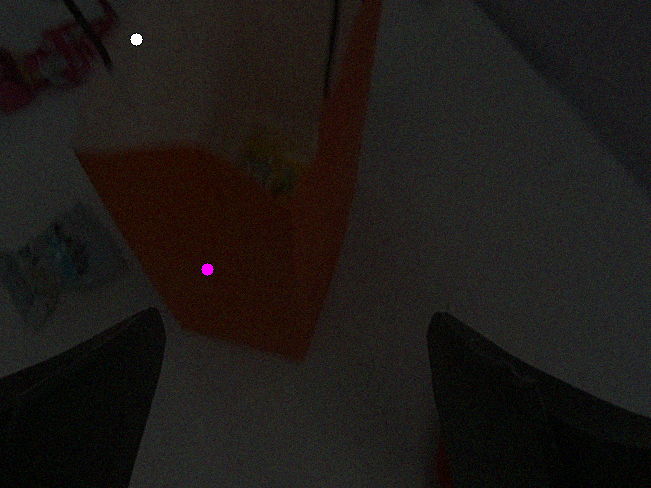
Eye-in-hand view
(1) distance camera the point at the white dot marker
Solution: Roughly 29.5 centimetres.
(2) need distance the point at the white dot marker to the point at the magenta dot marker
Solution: Roughly 13.8 centimetres.
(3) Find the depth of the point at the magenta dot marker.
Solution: Roughly 34.1 centimetres.
